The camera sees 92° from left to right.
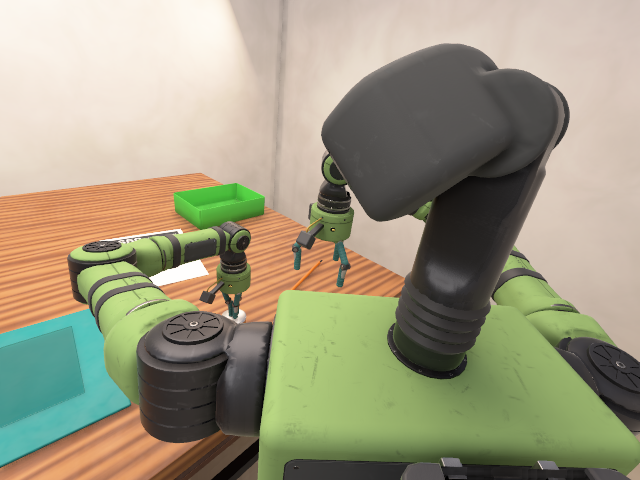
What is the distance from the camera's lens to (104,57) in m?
1.854

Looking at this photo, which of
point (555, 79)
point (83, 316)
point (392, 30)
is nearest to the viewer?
point (83, 316)

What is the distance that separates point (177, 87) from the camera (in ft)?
7.237

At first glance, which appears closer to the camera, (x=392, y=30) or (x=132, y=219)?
(x=132, y=219)

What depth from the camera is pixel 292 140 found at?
113.42 inches

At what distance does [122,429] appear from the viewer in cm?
61.6

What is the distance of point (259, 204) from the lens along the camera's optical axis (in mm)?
1586

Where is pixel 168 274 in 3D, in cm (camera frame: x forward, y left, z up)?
(107.8, 52.5, -12.0)

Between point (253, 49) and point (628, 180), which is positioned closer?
point (628, 180)

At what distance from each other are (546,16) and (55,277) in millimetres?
2331

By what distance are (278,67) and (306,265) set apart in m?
2.224

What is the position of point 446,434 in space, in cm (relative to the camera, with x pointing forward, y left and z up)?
(20.8, -8.4, -13.0)

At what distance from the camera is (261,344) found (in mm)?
283

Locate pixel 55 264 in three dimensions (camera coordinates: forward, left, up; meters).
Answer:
(1.060, 0.902, -0.084)

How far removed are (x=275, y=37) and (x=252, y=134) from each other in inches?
31.73

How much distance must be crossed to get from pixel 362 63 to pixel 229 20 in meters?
1.036

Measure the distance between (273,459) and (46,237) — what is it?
1444 mm

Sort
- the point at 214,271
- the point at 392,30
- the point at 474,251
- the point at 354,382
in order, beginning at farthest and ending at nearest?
1. the point at 392,30
2. the point at 214,271
3. the point at 354,382
4. the point at 474,251

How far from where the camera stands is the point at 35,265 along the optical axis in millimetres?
1043

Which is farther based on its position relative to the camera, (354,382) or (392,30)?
(392,30)

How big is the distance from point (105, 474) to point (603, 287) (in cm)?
214.4

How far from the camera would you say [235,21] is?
7.610 feet

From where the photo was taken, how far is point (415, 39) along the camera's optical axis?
1923 millimetres
